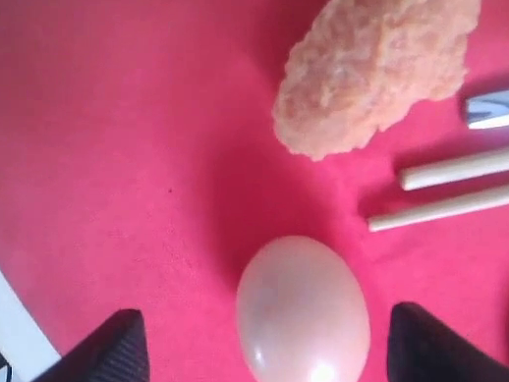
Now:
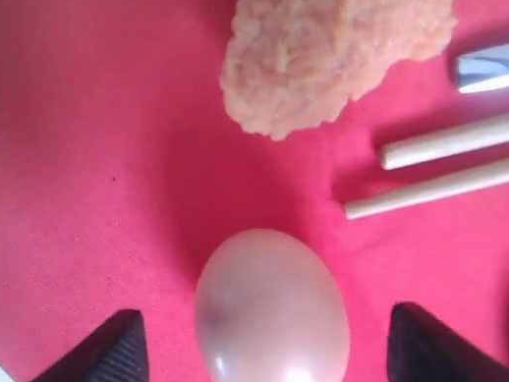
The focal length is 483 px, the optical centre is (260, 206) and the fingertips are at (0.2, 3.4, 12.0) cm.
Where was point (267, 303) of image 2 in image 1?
[300, 300]
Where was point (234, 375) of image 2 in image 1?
[270, 366]
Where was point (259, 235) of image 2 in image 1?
[294, 241]
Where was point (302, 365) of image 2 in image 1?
[327, 358]
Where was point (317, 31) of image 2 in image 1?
[355, 75]
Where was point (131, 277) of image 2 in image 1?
[178, 277]
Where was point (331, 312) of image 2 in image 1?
[354, 313]
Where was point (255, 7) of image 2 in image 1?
[305, 54]
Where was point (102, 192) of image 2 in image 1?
[159, 202]
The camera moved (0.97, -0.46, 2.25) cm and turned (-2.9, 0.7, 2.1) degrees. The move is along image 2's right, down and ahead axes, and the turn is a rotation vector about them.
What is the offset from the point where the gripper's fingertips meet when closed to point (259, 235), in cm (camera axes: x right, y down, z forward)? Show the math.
In image 1: (294, 241)
Lens distortion: small
Without the rotation = (294, 241) rotated by (2.9, -0.7, -2.1) degrees = (289, 215)
Shift in x = 289 - 259 = 30 px
Pixels from centre = 289 - 260 = 29 px
Depth = (focal length * move right - pixels from centre * move ahead) / shift = (483 * 0.97 - 29 * 2.25) / 30 = (468.51 - 65.25) / 30 = 403.26 / 30 = 13.4 cm
Right of the camera = (x - centre x) * depth / focal length = (259 - 260) * 13.4 / 483 = 0.0 cm
Down from the camera = (y - centre y) * depth / focal length = (235 - 206) * 13.4 / 483 = 0.8 cm
Offset = (right, down, depth) - fingertips = (0.0, 0.8, 13.4) - (0.2, 3.4, 12.0) = (-0.2, -2.6, 1.4) cm
Would closing now pinch that exact spot? no
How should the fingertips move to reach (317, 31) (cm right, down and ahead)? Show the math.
In image 1: (355, 75)
Lens distortion: small
Without the rotation = (355, 75) rotated by (2.9, -0.7, -2.1) degrees = (345, 45)
Shift in x = 345 - 317 = 28 px
Pixels from centre = 345 - 260 = 85 px
Depth = (focal length * move right - pixels from centre * move ahead) / shift = (483 * 0.97 - 85 * 2.25) / 28 = (468.51 - 191.25) / 28 = 277.26 / 28 = 9.9 cm
Right of the camera = (x - centre x) * depth / focal length = (317 - 260) * 9.9 / 483 = 1.2 cm
Down from the camera = (y - centre y) * depth / focal length = (31 - 206) * 9.9 / 483 = -3.6 cm
Offset = (right, down, depth) - fingertips = (1.2, -3.6, 9.9) - (0.2, 3.4, 12.0) = (1.0, -7.0, -2.1) cm
Would closing now pinch that exact spot? no
